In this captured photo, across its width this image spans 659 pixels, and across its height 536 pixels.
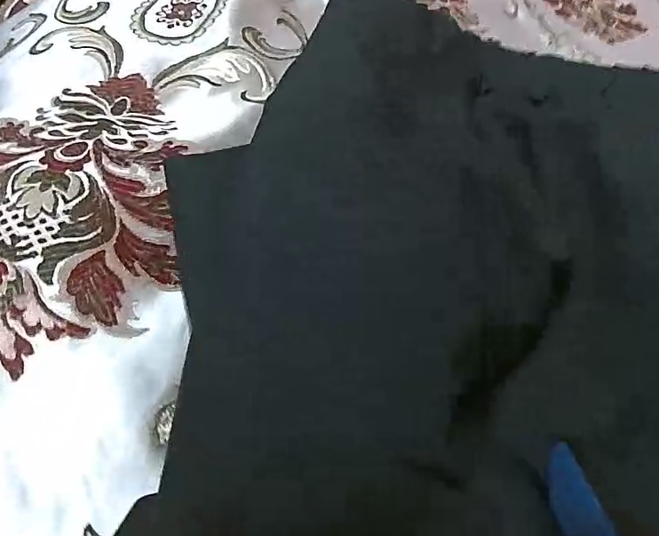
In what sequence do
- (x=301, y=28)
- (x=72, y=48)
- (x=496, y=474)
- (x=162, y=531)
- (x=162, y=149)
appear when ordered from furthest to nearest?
1. (x=301, y=28)
2. (x=72, y=48)
3. (x=162, y=149)
4. (x=496, y=474)
5. (x=162, y=531)

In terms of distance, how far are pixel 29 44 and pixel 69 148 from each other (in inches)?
4.80

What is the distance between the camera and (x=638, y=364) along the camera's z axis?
123 millimetres

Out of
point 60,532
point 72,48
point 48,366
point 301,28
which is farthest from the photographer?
point 301,28

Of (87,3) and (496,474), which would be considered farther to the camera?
(87,3)

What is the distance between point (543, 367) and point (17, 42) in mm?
351

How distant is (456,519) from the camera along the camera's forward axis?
99 millimetres

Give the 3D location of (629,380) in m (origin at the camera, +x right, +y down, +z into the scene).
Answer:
(0.075, 0.028, 0.121)

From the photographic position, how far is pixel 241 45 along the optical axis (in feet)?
1.033

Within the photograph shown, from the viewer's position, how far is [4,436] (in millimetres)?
151

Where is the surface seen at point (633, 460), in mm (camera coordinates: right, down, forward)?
(73, 46, 112)

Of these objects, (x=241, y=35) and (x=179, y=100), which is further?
(x=241, y=35)

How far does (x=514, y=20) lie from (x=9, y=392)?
471 millimetres

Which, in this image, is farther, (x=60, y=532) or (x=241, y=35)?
(x=241, y=35)

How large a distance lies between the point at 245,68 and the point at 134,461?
0.228 m

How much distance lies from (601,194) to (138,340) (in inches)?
6.33

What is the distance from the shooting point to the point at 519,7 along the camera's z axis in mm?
459

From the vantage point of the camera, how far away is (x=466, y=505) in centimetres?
10.2

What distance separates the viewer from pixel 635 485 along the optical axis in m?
0.109

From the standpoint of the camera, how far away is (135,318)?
188 mm

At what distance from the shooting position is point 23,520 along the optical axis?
0.455ft

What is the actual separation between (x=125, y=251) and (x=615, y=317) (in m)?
0.173

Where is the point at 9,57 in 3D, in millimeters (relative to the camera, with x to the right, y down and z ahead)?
(-202, -131, 282)
